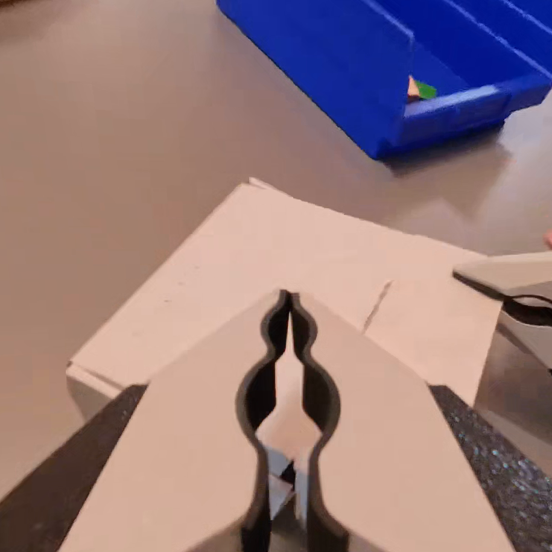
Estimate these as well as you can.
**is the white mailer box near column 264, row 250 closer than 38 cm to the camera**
yep

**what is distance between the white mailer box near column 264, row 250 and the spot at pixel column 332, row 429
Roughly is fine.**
I'd say 16 cm.

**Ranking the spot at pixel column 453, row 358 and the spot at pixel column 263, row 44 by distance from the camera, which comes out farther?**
The spot at pixel column 263, row 44 lies farther out.

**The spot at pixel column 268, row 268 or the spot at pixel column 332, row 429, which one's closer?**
Closer: the spot at pixel column 332, row 429

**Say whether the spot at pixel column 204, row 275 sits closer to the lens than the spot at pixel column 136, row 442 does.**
nope

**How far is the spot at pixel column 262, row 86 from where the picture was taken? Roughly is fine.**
47 cm or so.

